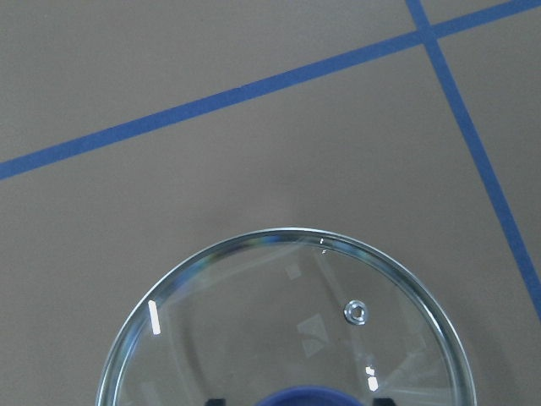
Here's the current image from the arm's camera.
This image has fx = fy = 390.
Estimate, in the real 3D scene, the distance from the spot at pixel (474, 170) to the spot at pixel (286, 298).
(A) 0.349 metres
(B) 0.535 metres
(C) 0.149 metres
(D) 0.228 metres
(C) 0.149 metres
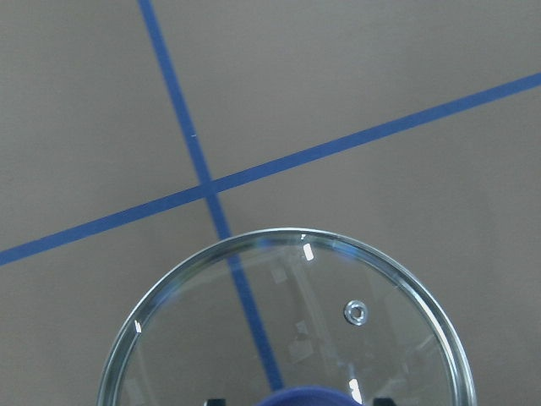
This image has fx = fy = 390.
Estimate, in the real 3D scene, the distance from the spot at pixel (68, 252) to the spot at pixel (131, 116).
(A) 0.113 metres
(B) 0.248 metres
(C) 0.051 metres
(A) 0.113 metres
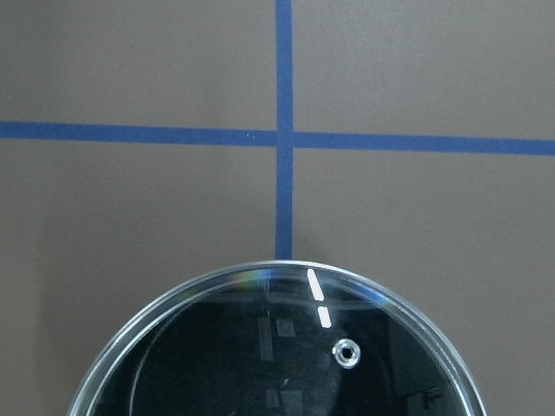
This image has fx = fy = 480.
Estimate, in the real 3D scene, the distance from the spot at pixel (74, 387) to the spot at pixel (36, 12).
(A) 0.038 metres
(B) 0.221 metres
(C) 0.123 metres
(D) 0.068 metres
(B) 0.221 metres
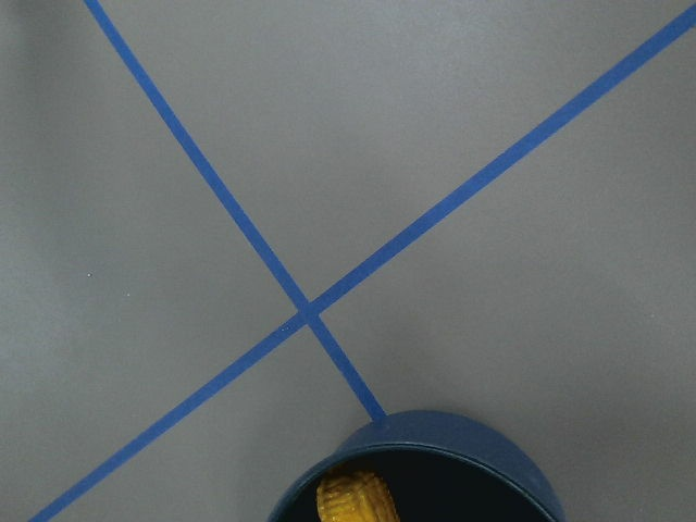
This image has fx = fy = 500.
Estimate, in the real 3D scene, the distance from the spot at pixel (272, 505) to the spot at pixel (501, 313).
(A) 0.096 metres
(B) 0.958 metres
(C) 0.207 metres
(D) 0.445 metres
(C) 0.207 metres
